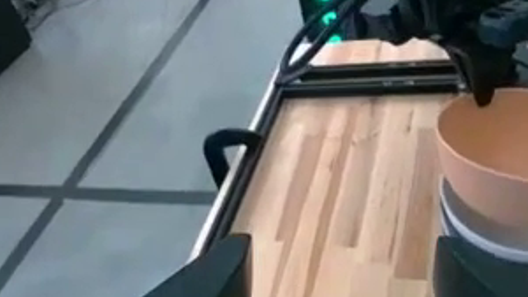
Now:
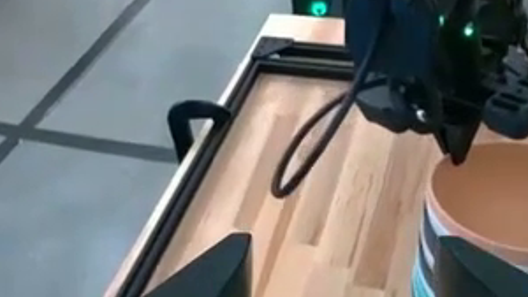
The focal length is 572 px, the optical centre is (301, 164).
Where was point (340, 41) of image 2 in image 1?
[357, 59]
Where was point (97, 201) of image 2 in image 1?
[142, 249]
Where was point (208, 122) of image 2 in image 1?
[241, 148]
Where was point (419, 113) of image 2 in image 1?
moved
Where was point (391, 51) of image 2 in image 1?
moved
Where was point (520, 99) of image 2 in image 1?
moved
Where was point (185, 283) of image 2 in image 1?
on the gripper
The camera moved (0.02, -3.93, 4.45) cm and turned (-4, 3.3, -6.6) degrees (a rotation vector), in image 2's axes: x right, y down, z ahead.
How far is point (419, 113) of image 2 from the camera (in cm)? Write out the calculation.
Same point in image 1: it moved, so can't triangulate
Depth ≈ 40.3 cm
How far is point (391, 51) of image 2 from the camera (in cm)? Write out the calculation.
Same point in image 1: it moved, so can't triangulate
Depth ≈ 36.2 cm
